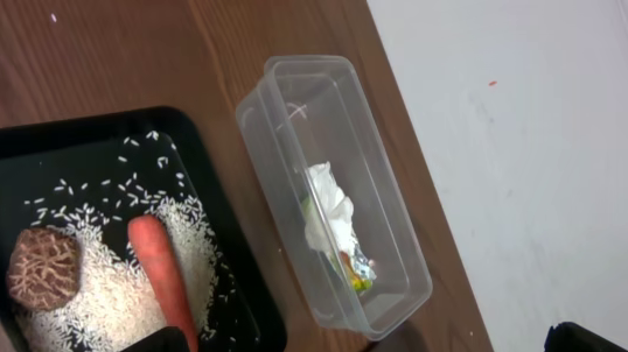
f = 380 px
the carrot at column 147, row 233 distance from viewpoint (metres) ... 0.334
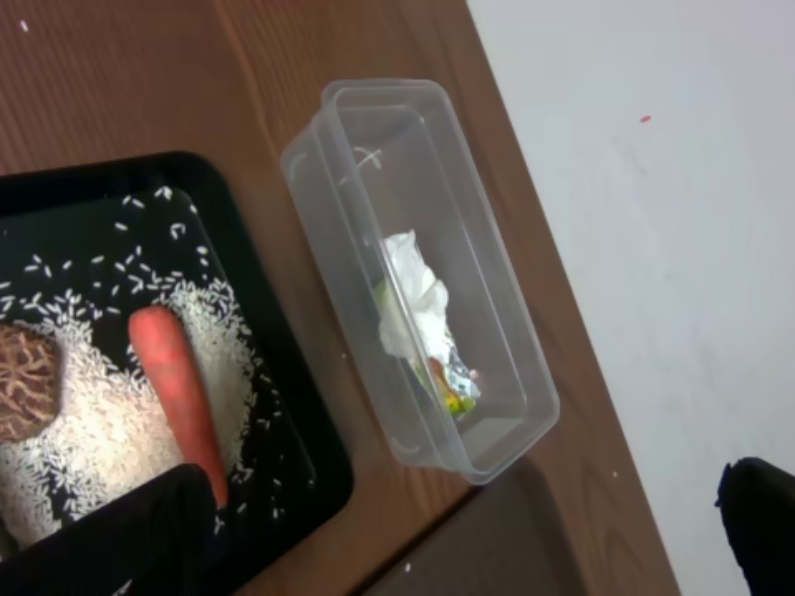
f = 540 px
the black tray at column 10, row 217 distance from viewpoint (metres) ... 0.317
